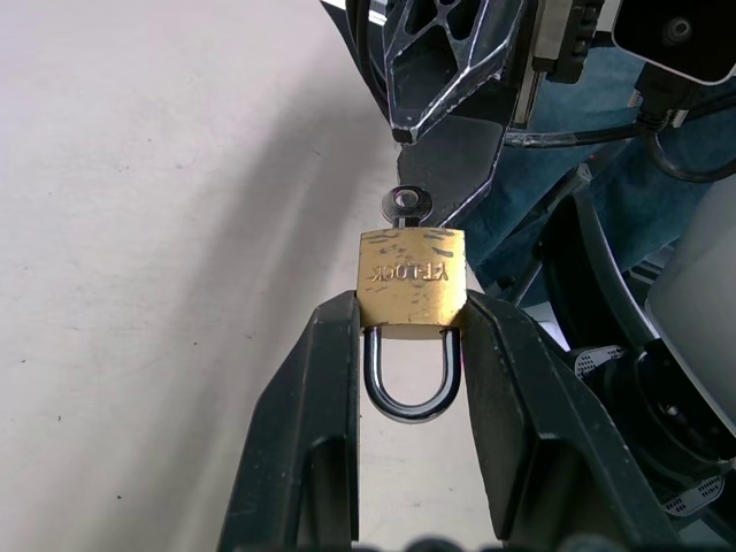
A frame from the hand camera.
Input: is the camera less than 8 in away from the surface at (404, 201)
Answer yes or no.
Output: Yes.
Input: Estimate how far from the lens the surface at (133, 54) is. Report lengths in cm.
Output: 25.6 cm.
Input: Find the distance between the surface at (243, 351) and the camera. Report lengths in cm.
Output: 17.3 cm.
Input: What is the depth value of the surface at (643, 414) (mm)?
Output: 281 mm.
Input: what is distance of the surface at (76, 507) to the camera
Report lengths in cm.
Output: 12.3 cm.
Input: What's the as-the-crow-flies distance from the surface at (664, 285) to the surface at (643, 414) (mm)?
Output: 89 mm.
